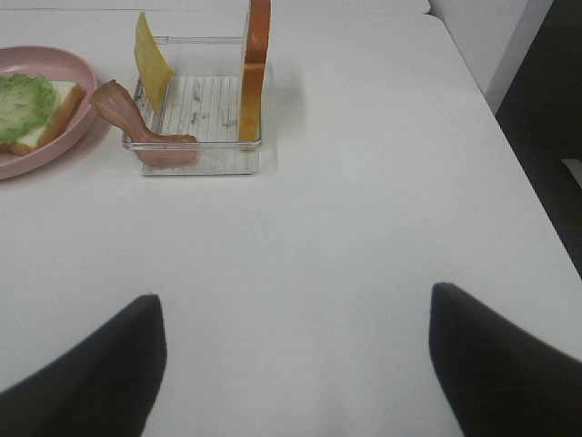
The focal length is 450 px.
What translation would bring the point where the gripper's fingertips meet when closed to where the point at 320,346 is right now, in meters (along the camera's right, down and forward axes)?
(0.023, 0.081, 0.233)

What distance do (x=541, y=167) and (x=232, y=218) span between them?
1416 millimetres

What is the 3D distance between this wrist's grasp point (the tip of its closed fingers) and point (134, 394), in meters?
0.042

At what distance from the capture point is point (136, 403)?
100 mm

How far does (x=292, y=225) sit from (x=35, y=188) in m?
0.255

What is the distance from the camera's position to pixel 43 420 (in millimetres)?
66

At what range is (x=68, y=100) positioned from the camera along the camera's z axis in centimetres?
50.3

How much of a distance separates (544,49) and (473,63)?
1.696 metres

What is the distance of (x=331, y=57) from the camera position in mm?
610

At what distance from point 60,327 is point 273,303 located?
167 mm

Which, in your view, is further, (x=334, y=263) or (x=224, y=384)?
(x=334, y=263)

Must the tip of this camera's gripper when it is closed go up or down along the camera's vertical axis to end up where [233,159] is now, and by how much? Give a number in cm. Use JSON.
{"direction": "up", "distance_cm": 7.3}

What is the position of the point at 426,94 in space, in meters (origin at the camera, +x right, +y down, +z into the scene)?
(0.169, -0.133, 0.567)

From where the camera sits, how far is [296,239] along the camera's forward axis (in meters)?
0.419

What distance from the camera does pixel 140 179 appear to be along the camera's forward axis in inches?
18.16

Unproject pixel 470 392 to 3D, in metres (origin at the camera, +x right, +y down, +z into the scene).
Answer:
(0.039, 0.041, 0.099)

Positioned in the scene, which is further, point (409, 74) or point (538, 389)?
point (409, 74)

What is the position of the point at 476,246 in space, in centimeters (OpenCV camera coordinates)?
(17.1, 4.1, 42.1)

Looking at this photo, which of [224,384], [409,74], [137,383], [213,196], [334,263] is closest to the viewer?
[137,383]

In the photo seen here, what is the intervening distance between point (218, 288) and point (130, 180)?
157 millimetres

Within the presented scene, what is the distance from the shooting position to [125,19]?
2.131ft

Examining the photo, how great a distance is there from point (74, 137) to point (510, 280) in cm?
44.1

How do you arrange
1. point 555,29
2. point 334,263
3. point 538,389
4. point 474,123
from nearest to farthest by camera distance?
point 538,389
point 334,263
point 474,123
point 555,29

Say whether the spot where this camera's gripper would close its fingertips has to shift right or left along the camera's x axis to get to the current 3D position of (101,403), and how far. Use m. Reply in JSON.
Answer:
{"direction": "left", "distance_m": 0.034}

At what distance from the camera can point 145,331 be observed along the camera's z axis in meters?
0.104

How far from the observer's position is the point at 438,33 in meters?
0.657

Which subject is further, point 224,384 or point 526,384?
point 224,384
